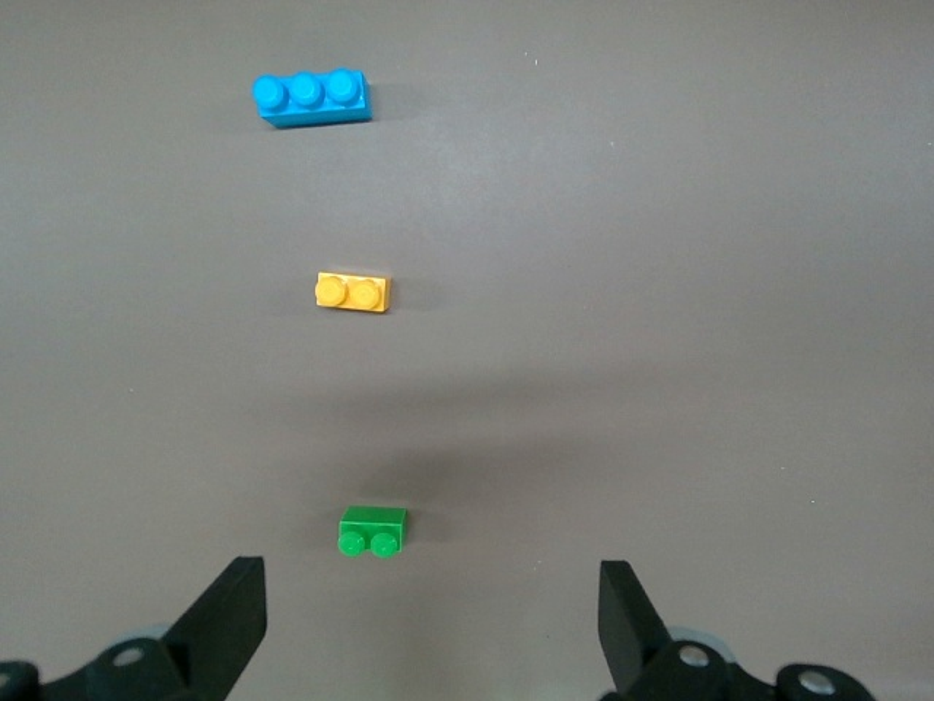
- sideways + vertical offset from gripper axis to the blue brick @ (310, 97)
Answer in cm. Just the number. Count right and down as positive.
= -12.9, -25.7
- Should the end effector go left or right so it's aligned with the green brick @ (372, 532)?
= left
- gripper pushed 60 centimeters where it points... still short of the blue brick @ (310, 97)?
= No.
